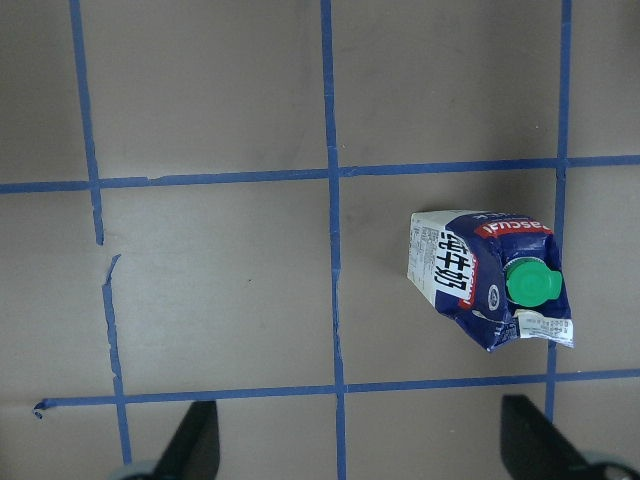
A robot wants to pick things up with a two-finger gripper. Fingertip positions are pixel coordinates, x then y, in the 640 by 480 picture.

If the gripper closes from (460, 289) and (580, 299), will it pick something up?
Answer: Yes

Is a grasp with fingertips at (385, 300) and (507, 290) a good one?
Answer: No

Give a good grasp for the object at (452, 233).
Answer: [[451, 335], [575, 304]]

